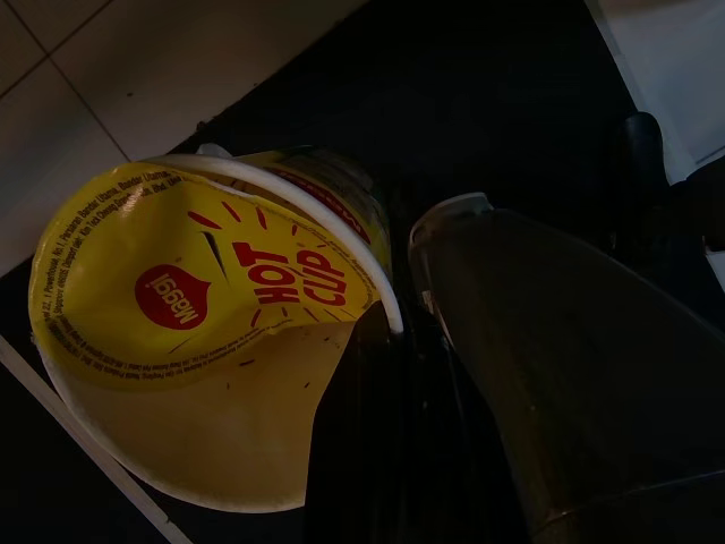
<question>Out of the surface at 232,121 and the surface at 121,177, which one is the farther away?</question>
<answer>the surface at 232,121</answer>
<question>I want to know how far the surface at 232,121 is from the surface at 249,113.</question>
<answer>2.6 centimeters</answer>
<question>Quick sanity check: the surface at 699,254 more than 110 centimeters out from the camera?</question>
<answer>no</answer>
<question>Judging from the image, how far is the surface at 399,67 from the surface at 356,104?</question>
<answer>6.9 centimeters</answer>
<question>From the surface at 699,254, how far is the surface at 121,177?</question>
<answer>72.4 centimeters</answer>
